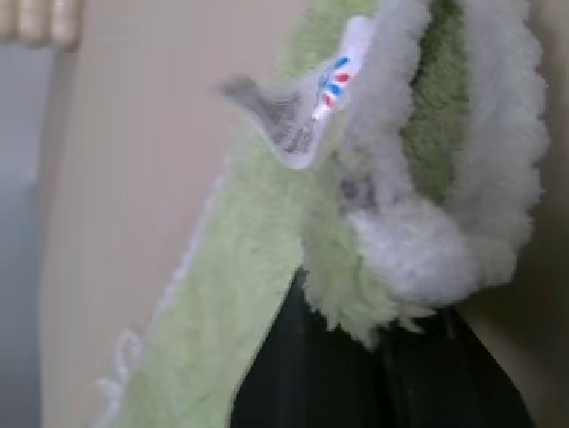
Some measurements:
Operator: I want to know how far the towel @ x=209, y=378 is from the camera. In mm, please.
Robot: 190
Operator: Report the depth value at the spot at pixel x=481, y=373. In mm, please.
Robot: 61
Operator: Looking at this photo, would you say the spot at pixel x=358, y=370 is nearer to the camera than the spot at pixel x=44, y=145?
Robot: yep
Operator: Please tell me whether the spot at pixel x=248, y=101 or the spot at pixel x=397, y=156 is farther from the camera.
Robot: spot at pixel x=248, y=101
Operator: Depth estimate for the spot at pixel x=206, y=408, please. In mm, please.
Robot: 191
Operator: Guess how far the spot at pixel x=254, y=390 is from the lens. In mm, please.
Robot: 62
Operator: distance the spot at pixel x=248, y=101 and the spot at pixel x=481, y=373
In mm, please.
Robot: 96
